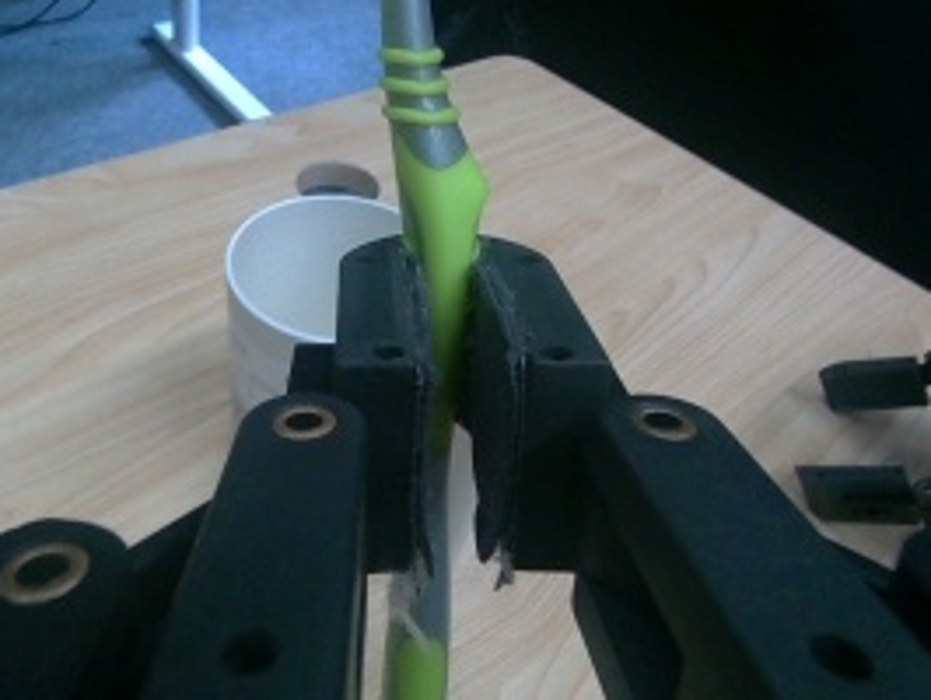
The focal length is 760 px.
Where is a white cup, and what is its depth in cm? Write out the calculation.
Position in the image: (292, 243)
Opposite edges: (233, 369), (339, 196)
Span in the image = √((339 - 233)² + (369 - 196)²) = 203 px
Real span ≈ 7.3 cm
Distance from the camera = focal length × real span / span in the image = 760 × 7.3 / 203 = 27.3 cm
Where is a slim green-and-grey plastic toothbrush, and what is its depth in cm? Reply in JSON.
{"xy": [435, 169], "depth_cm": 9.6}
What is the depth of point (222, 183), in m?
0.443
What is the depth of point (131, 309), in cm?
36.0
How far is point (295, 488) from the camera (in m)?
0.064
